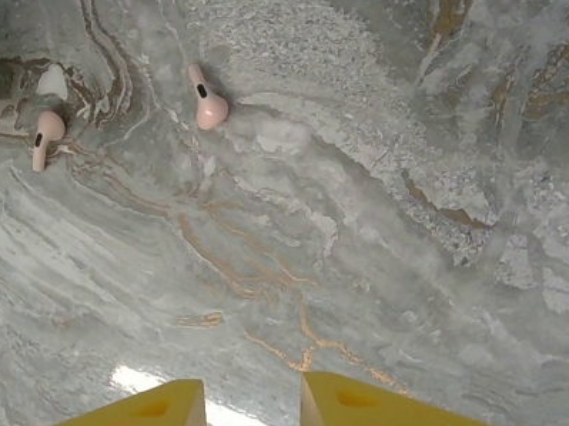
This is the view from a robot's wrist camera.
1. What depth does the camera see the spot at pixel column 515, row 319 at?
21.8 cm or so.
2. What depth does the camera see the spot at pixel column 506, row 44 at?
21.8 cm or so.
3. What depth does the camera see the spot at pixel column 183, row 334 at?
26.2 cm or so.
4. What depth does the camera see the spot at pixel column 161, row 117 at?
26.6 cm or so.
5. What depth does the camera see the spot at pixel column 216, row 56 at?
25.7 cm or so.
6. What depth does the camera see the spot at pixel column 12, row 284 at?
29.5 cm or so.
